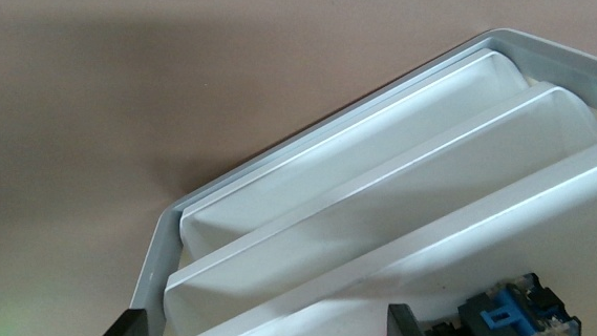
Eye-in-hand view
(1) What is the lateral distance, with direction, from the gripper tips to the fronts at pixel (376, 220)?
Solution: 5.8 cm to the right
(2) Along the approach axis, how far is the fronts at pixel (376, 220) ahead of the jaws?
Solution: 7.9 cm
